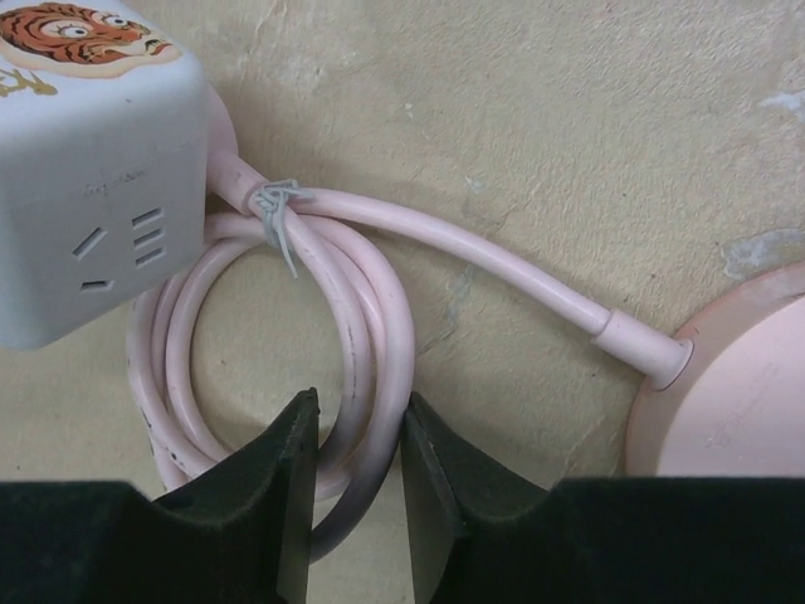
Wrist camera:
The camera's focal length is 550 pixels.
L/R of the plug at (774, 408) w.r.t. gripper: right
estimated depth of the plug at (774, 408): 11 centimetres
